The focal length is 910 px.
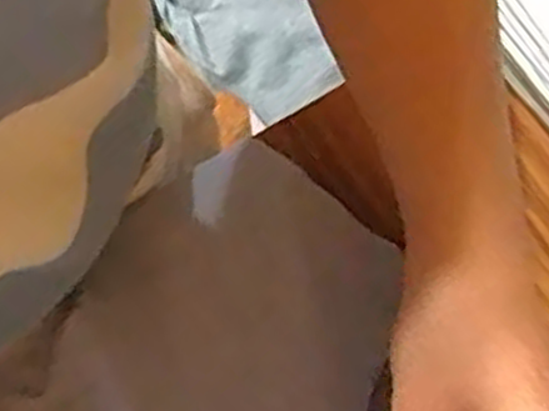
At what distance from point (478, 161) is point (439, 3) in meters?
0.065

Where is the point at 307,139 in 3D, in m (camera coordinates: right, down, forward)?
(0.019, -0.037, 0.521)

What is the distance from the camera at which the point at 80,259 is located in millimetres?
389

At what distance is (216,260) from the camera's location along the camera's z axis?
48.1 cm

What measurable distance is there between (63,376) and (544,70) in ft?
0.988

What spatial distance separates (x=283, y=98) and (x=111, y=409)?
21.32 inches

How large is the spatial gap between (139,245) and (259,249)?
0.065m

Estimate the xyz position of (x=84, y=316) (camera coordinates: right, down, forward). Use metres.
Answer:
(-0.098, 0.057, 0.467)

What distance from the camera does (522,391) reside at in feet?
1.135

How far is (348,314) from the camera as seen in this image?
1.517ft

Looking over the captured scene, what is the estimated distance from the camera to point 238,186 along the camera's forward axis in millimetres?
506

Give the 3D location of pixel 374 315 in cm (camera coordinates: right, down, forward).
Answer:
(5.1, 5.6, 46.2)

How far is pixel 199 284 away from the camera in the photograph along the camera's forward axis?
47.4cm

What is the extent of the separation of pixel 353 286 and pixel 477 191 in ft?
0.396

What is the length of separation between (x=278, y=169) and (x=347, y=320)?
97mm

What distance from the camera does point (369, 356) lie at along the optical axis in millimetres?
451

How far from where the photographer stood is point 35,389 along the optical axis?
1.508ft

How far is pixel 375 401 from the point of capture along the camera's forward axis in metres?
0.440
